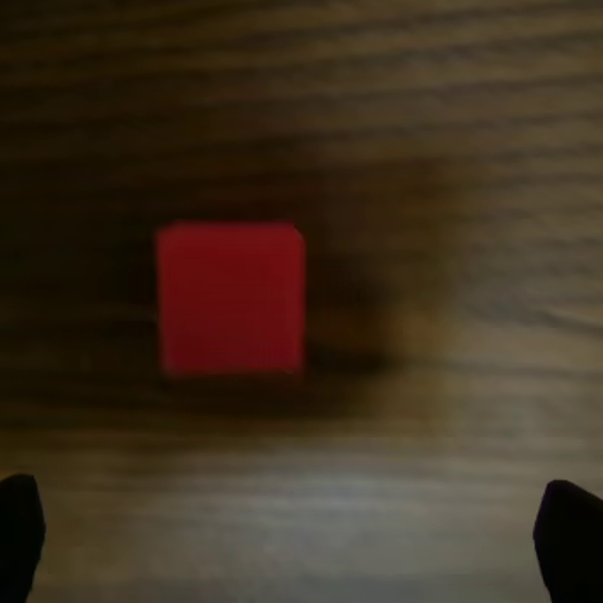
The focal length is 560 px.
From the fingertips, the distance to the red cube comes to 4 cm.
